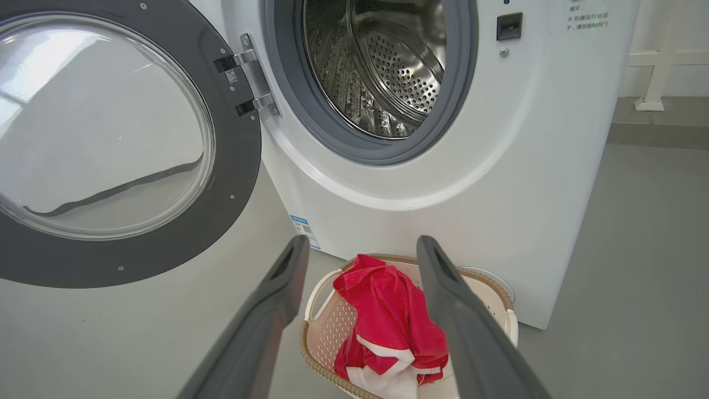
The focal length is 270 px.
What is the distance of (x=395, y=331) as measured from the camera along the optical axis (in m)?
0.431

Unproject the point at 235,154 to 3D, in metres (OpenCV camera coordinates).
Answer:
(-0.232, -0.131, 0.530)

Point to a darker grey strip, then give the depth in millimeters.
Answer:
(653, 132), 839 millimeters

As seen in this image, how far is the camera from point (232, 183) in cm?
54.2

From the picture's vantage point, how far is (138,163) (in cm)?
44.3

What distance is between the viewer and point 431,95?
2.439ft

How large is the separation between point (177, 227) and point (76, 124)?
0.688ft

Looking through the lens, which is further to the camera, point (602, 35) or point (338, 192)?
point (338, 192)

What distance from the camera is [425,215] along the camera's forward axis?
18.53 inches

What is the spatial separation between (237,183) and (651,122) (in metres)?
1.271

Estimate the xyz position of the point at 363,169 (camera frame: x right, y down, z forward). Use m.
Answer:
(0.018, -0.101, 0.520)

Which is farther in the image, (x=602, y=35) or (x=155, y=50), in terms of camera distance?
(x=155, y=50)

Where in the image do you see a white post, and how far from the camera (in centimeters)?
[649, 103], 88.5 centimeters

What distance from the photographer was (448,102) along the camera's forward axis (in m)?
0.354

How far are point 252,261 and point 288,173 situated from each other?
0.398 metres

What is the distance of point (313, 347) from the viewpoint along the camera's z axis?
0.462 metres

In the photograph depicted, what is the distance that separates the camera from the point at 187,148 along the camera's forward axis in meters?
0.477

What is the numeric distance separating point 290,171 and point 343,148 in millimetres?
169

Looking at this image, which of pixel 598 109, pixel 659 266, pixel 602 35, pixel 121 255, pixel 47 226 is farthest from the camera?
pixel 659 266
